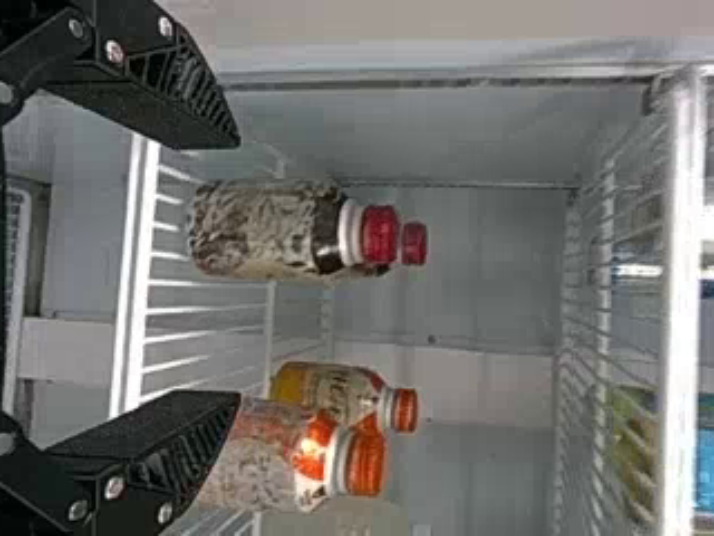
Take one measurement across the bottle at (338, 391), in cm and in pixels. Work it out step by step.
Real size: about 12.7 cm
Opposite edges: (280, 372), (416, 418)
Size in pixels = sqrt((416 - 280)^2 + (418 - 372)^2) = 144 px
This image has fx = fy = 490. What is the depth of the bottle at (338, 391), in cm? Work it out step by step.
Distance from the camera = focal length * real size / size in pixels = 490 * 12.7 / 144 = 43.2 cm
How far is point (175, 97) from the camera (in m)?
0.141
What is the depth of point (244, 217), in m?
0.294
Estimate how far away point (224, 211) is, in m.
0.296
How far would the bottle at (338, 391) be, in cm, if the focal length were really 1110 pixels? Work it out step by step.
Distance from the camera = focal length * real size / size in pixels = 1110 * 12.7 / 144 = 97.9 cm
